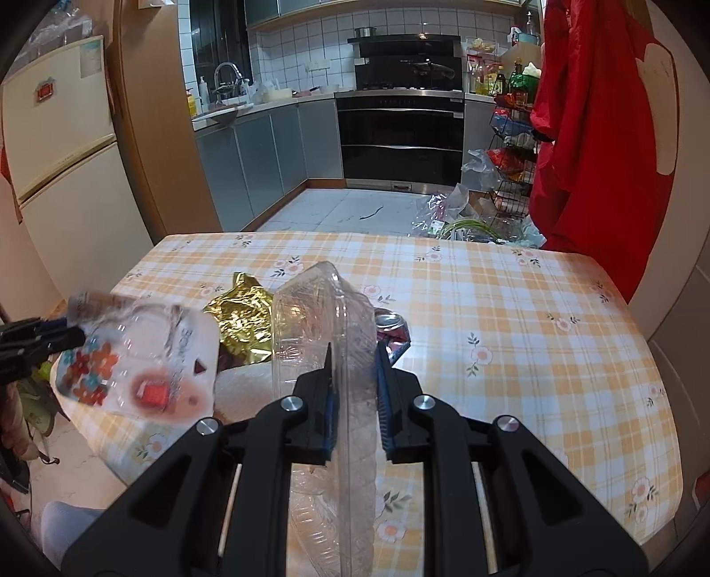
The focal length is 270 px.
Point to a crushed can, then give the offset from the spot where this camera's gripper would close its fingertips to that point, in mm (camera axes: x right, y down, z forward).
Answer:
(393, 331), offset (47, 23, 216)

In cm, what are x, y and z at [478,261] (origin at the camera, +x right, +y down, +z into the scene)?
(22.8, -4.3, 47.4)

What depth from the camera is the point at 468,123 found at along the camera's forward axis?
144.7 cm

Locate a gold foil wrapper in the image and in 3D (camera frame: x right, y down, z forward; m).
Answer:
(244,315), at (-0.147, 0.042, 0.341)

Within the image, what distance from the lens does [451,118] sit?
4.883 feet

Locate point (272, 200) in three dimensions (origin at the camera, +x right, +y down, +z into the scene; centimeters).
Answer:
(-57.2, -57.6, 175.5)

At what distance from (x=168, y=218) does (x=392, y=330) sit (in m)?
1.06

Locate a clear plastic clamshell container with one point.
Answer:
(329, 311)

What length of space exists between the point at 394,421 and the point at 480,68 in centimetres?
235.5

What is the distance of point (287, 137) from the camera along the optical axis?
68.19 inches

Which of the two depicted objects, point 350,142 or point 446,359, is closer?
point 446,359

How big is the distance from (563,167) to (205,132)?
1.43m

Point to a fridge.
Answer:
(62, 147)

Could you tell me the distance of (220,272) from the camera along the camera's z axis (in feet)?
1.69

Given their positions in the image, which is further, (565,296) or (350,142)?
(350,142)

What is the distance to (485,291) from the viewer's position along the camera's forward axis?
41.1 centimetres

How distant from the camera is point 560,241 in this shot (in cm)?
50.4

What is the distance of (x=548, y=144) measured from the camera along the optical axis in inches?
21.37

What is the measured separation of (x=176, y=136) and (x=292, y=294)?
116.4cm

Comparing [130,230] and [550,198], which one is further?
[130,230]

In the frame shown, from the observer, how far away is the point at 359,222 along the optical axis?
1.65m
